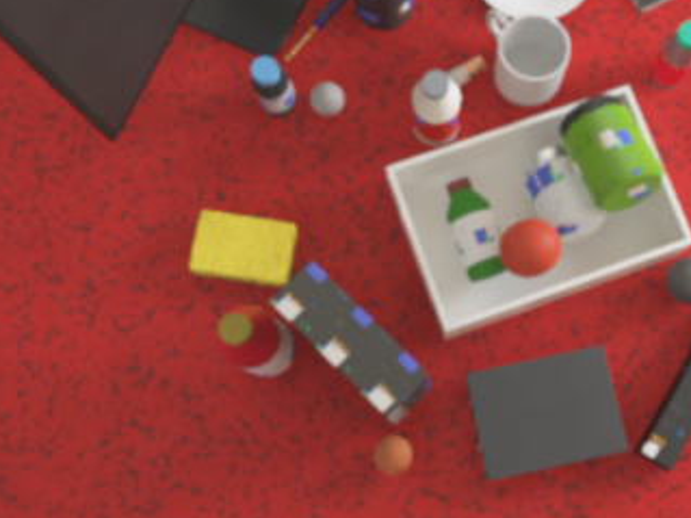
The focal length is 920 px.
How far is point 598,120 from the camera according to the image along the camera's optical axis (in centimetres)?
98.7

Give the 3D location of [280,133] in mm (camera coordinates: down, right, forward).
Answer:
(-154, -78, 1155)

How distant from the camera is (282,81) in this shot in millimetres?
1087

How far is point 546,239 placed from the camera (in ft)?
3.25

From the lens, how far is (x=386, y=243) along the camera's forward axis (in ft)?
3.65

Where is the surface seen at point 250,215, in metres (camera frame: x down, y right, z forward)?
(-0.052, -0.113, 1.137)

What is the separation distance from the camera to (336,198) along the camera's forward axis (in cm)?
113.1

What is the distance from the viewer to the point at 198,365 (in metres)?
1.11

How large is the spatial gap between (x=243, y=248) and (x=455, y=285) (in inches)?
9.90

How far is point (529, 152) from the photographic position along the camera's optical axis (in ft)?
3.66

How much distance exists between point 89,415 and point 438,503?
41.3cm

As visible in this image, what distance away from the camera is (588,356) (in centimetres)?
102.8

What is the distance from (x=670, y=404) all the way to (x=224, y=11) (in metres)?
0.72
